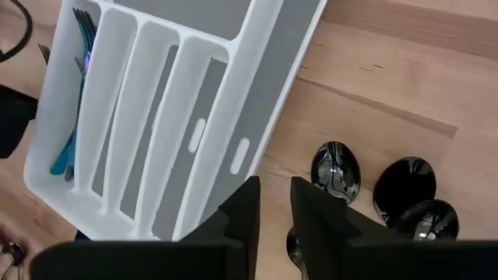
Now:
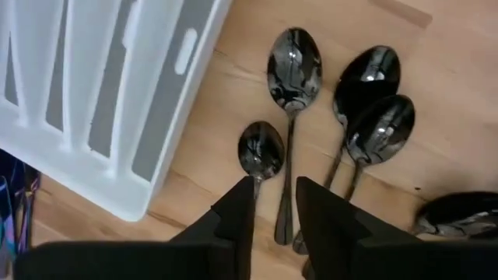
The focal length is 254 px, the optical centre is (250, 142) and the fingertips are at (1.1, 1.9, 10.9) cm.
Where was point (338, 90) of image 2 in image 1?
[378, 192]
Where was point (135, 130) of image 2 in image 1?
[196, 213]
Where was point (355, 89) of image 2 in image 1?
[393, 192]
